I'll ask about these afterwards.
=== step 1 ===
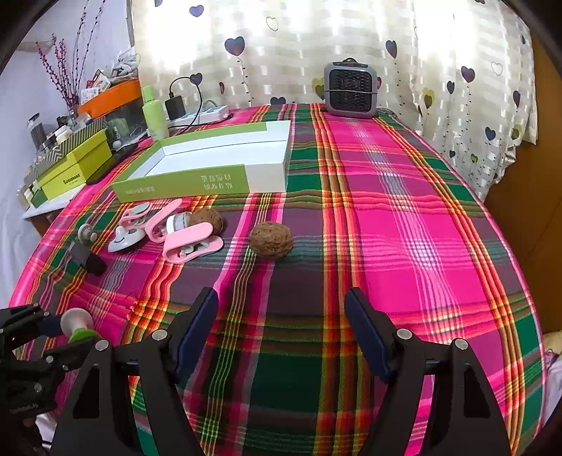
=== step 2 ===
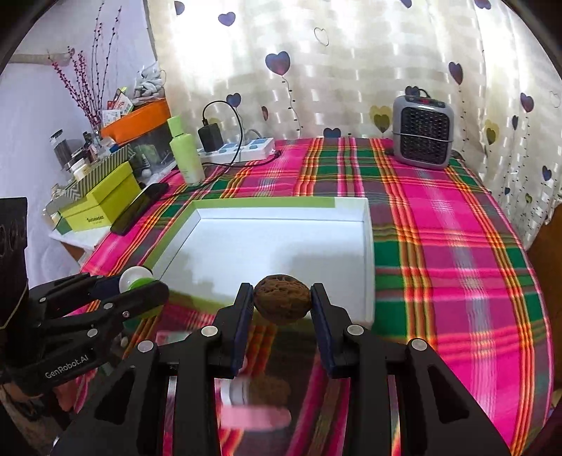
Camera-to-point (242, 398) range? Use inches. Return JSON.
{"result_in": 4.6}
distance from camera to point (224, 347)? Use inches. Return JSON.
{"result_in": 2.8}
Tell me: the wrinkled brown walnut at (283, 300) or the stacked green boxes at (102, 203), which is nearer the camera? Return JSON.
{"result": "wrinkled brown walnut"}
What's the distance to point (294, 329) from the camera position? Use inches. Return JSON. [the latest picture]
{"result_in": 6.7}
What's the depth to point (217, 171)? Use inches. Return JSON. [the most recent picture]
{"result_in": 17.9}
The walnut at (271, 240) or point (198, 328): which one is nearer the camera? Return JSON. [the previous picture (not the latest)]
{"result": "point (198, 328)"}
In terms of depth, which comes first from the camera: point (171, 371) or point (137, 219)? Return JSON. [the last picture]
{"result": "point (171, 371)"}
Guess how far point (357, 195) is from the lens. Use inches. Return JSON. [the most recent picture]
{"result_in": 11.3}
